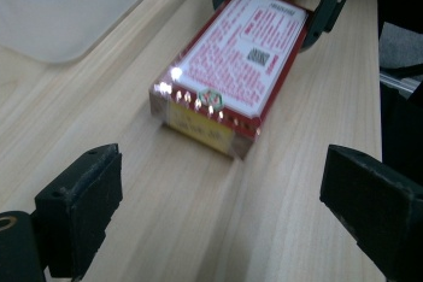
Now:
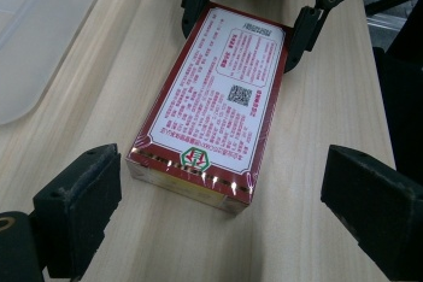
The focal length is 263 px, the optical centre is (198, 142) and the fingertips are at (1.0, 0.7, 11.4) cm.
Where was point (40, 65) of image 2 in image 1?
[93, 25]
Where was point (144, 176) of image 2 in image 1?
[162, 113]
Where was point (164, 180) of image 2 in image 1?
[180, 116]
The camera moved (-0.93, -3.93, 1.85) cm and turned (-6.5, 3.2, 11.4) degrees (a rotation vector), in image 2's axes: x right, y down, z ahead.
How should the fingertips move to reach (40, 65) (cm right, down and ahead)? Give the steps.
In image 1: (93, 25)
Lens distortion: small
With the camera's turn undone = (93, 25) rotated by (6.5, -3.2, -11.4) degrees = (43, 11)
Shift in y = 11 − 65 = -54 px
Pixels from centre = 11 − 142 = -131 px
Depth = (focal length × move down − pixels from centre × move ahead) ÷ shift = (263 × (-3.93) − (-131) × 1.85) ÷ (-54) = (-1033.59 − (-242.35)) ÷ (-54) = -791.24 ÷ (-54) = 14.7 cm
Right of the camera = (x − centre x) × depth ÷ focal length = (40 − 198) × 14.7 ÷ 263 = -8.8 cm
Down from the camera = (y − centre y) × depth ÷ focal length = (65 − 142) × 14.7 ÷ 263 = -4.3 cm
Offset = (right, down, depth) − fingertips = (-8.8, -4.3, 14.7) − (1.0, 0.7, 11.4) = (-9.8, -5.0, 3.3) cm
Between the fingers? no
